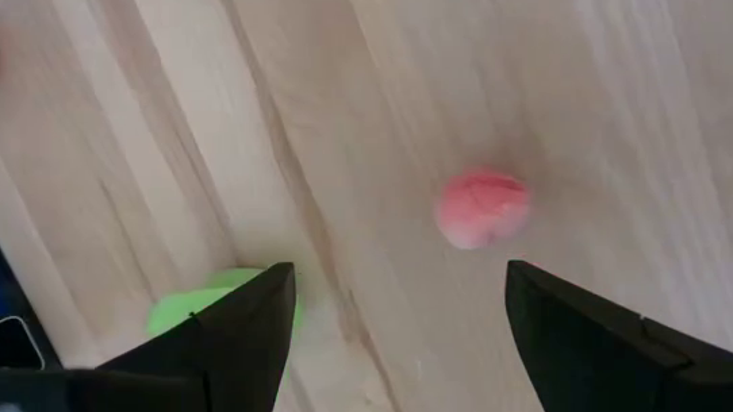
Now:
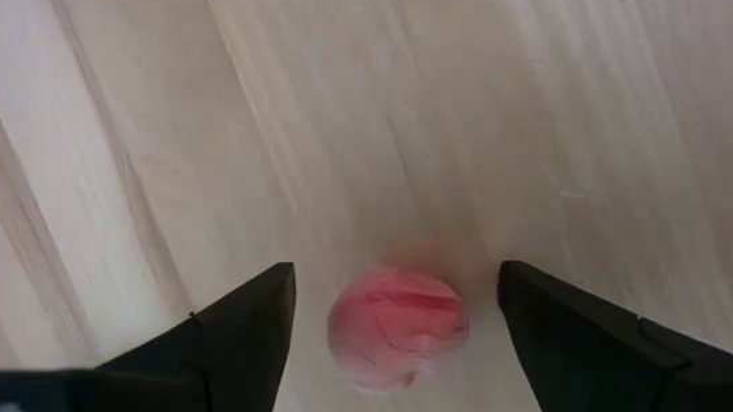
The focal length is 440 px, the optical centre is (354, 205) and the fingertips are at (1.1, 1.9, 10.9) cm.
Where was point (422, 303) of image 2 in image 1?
[504, 185]
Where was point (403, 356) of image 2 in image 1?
[491, 216]
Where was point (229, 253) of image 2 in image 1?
[351, 172]
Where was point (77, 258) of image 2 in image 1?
[225, 175]
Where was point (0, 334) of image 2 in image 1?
[155, 234]
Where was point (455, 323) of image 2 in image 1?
[525, 200]
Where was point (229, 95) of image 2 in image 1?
[357, 52]
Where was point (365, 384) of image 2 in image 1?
[461, 241]
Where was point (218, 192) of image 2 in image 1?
[344, 125]
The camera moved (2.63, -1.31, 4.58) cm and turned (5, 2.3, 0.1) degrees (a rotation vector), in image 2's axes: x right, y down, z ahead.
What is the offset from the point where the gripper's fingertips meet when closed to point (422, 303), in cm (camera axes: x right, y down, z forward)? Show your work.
In image 1: (504, 185)
Lens distortion: small
Corrected for the turn = (504, 185) rotated by (-5, -2.3, -0.1) degrees = (485, 223)
Disparity in y = 223 - 303 = -80 px
Pixels from centre = 223 - 205 = 18 px
Depth = (focal length × move down - pixels from centre × move ahead) / disparity = (440 × (-1.31) - 18 × 4.58) / (-80) = (-576.4 - 82.44) / (-80) = -658.84 / (-80) = 8.2 cm
Right of the camera = (x - centre x) × depth / focal length = (422 - 354) × 8.2 / 440 = 1.3 cm
Down from the camera = (y - centre y) × depth / focal length = (303 - 205) × 8.2 / 440 = 1.8 cm
Offset = (right, down, depth) - fingertips = (1.3, 1.8, 8.2) - (1.1, 1.9, 10.9) = (0.2, -0.1, -2.7) cm
If I closed now, would that point be between the fingertips? maybe
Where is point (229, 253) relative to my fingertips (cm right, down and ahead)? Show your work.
In image 1: (351, 172)
Lens distortion: small
Corrected for the turn = (351, 172) rotated by (-5, -2.3, -0.1) degrees = (333, 210)
Disparity in x = 333 - 229 = 104 px
Pixels from centre = 333 - 354 = -21 px
Depth = (focal length × move right - pixels from centre × move ahead) / disparity = (440 × 2.63 - (-21) × 4.58) / 104 = (1157.2 - (-96.18)) / 104 = 1253.38 / 104 = 12.1 cm
Right of the camera = (x - centre x) × depth / focal length = (229 - 354) × 12.1 / 440 = -3.4 cm
Down from the camera = (y - centre y) × depth / focal length = (253 - 205) × 12.1 / 440 = 1.3 cm
Offset = (right, down, depth) - fingertips = (-3.4, 1.3, 12.1) - (1.1, 1.9, 10.9) = (-4.5, -0.6, 1.2) cm
If I closed now, would that point be between the fingertips? maybe
